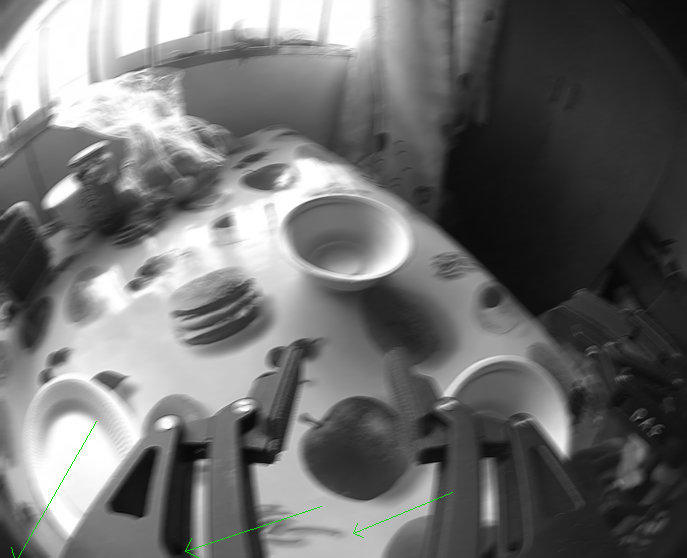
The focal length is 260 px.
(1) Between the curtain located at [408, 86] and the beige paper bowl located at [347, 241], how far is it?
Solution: 375 mm.
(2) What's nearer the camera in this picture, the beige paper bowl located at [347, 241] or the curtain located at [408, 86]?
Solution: The beige paper bowl.
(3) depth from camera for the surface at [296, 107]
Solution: 560 mm.
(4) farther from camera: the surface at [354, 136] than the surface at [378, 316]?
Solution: Yep.
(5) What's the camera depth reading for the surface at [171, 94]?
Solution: 288 mm.
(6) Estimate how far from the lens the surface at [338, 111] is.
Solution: 631 mm.
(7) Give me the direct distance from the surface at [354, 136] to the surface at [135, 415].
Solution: 753 mm.
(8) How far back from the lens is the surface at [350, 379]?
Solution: 210 mm.
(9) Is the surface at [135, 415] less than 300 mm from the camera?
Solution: Yep.
